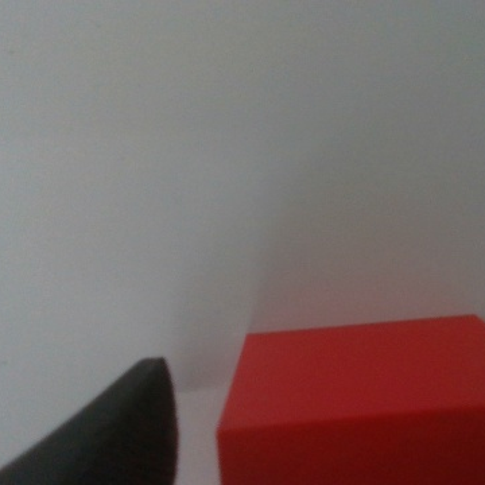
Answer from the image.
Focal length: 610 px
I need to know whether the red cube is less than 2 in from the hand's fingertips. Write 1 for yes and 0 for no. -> 1
